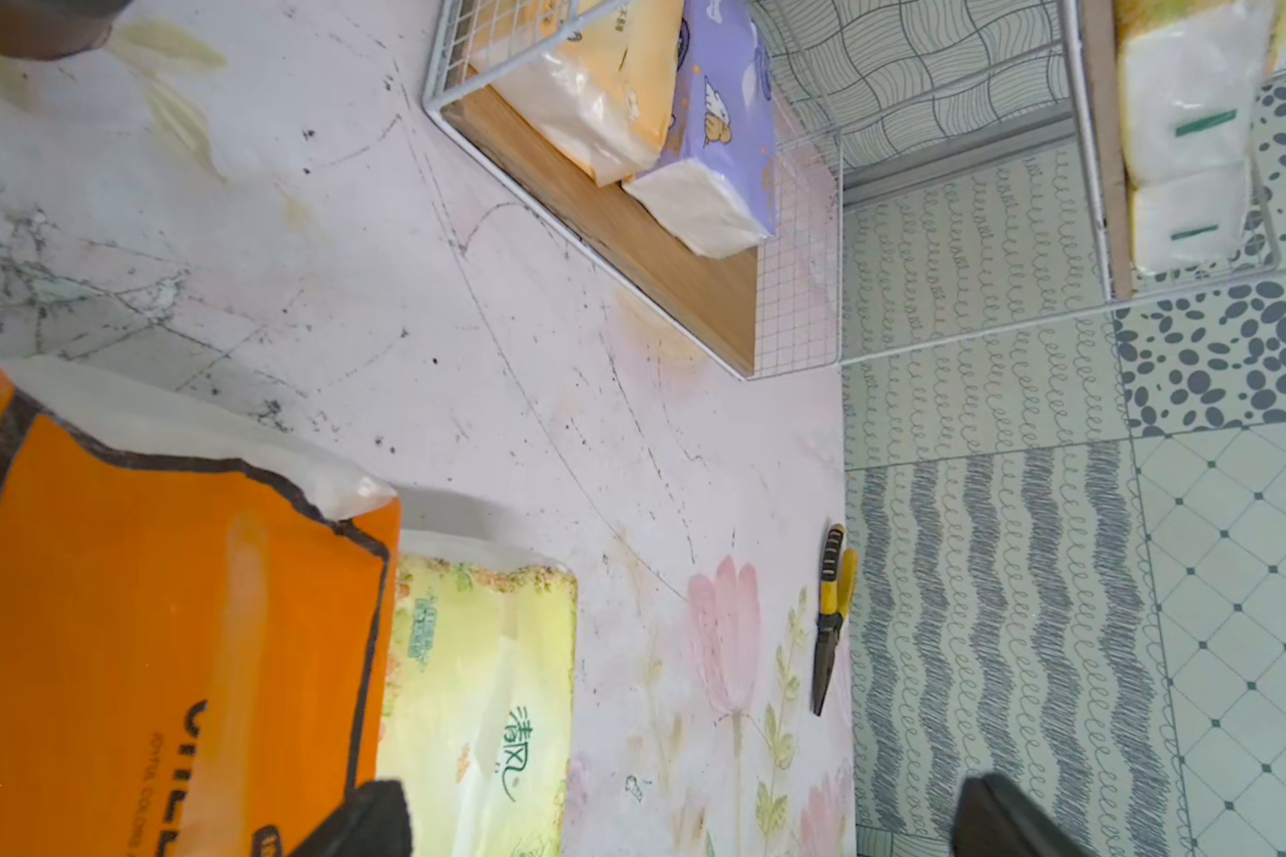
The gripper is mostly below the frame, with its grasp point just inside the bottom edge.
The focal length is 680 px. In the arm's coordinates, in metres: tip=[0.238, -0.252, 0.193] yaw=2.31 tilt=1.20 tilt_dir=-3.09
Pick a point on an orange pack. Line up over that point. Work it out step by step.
Orange pack: at (90, 715)
Where the gripper would land: (324, 776)
Offset right in the picture ≈ -0.040 m
Offset up in the picture ≈ 0.012 m
Picture right, in the arm's axes = (cos(yaw), sin(yaw)) = (cos(2.31), sin(2.31)) = (-0.674, 0.739)
Picture up, in the arm's axes = (-sin(yaw), cos(yaw)) = (-0.739, -0.674)
Move = offset right * picture right + offset up * picture up = -0.040 * (-0.674, 0.739) + 0.012 * (-0.739, -0.674) = (0.018, -0.038) m
New position = tip + move = (0.238, -0.252) + (0.018, -0.038) = (0.256, -0.290) m
Distance to move = sqrt(0.018^2 + (-0.038)^2) = 0.042 m
Lined up already (within 0.02 m)? 0.042 >= 0.02, so no
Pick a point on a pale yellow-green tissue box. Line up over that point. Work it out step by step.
Pale yellow-green tissue box: at (478, 703)
Where the gripper would land: (324, 776)
Offset right in the picture ≈ 0.065 m
Offset up in the picture ≈ 0.011 m
Picture right, in the arm's axes = (cos(yaw), sin(yaw)) = (cos(2.31), sin(2.31)) = (-0.674, 0.739)
Picture up, in the arm's axes = (-sin(yaw), cos(yaw)) = (-0.739, -0.674)
Move = offset right * picture right + offset up * picture up = 0.065 * (-0.674, 0.739) + 0.011 * (-0.739, -0.674) = (-0.052, 0.041) m
New position = tip + move = (0.238, -0.252) + (-0.052, 0.041) = (0.186, -0.211) m
Distance to move = sqrt((-0.052)^2 + 0.041^2) = 0.066 m
Lined up already (within 0.02 m)? 0.066 >= 0.02, so no
